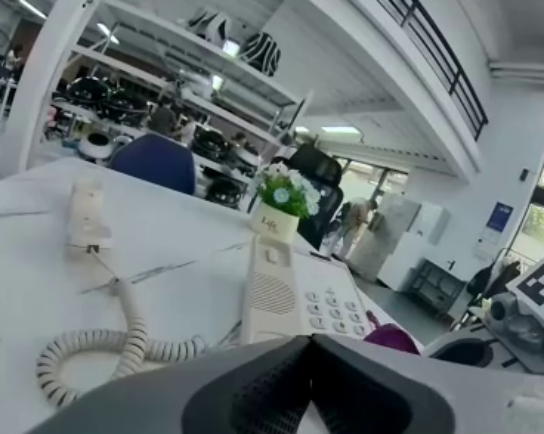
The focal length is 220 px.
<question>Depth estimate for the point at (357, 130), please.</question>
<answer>3.81 metres</answer>
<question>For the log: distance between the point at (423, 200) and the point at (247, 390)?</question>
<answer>4.46 metres</answer>
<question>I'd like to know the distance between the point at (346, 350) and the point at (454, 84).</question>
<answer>3.90 metres</answer>
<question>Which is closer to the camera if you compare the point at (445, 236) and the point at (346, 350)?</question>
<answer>the point at (346, 350)</answer>
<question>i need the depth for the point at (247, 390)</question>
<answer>0.06 metres</answer>
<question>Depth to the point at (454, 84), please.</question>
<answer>2.28 metres</answer>
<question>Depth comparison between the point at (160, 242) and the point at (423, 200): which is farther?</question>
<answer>the point at (423, 200)</answer>
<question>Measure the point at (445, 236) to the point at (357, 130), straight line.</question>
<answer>2.49 metres</answer>
